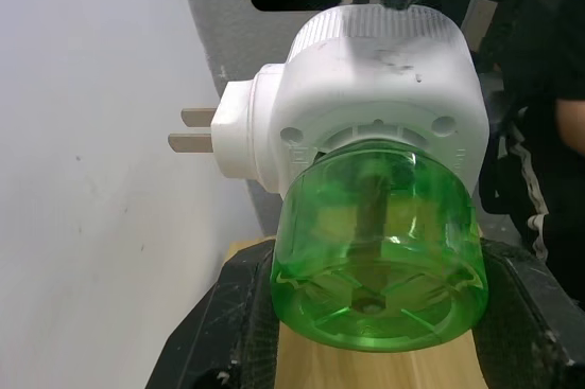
Q1. Planning a pinch grasp on the green bottle: how wide is it?
A1. I'd put it at 38 mm.

